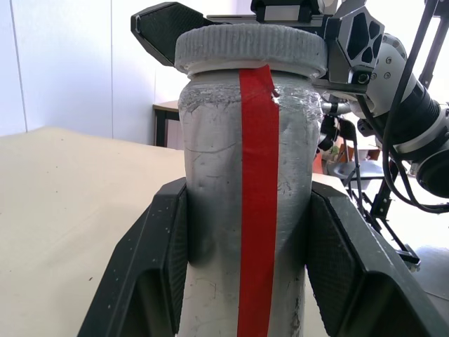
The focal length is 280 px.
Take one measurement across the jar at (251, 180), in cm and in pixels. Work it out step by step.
True span ≈ 3.6 cm
Opposite edges: (187, 180), (311, 180)
Span in the image = 311 - 187 = 124 px
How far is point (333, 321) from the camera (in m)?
0.067
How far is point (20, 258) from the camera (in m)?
0.296
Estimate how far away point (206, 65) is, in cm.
7.3
